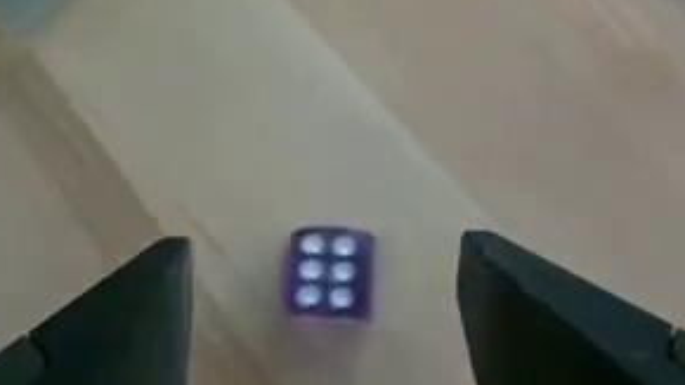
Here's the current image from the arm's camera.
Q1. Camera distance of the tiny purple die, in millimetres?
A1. Around 124mm

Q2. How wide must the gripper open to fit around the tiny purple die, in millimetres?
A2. Around 14mm

